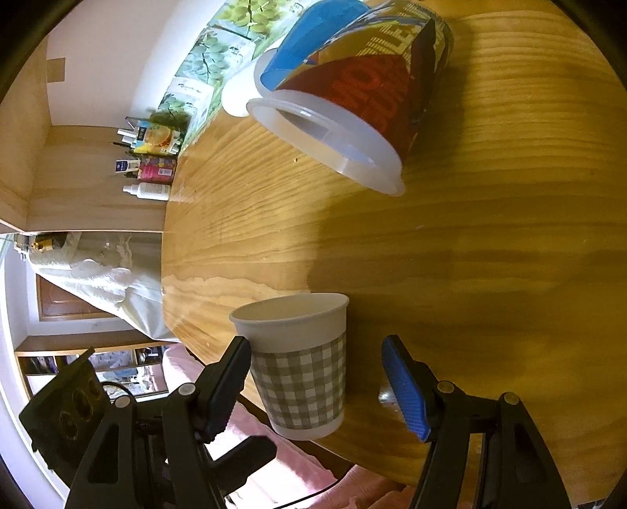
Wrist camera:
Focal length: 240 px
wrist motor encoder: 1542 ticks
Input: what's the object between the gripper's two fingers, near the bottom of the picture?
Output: it's a paper cup with a grey and white checked pattern.
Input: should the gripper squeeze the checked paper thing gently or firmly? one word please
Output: gently
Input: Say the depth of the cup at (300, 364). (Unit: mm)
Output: Its depth is about 114 millimeters.
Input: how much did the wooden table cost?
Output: can't tell from a photo
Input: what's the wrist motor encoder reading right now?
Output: 1542 ticks
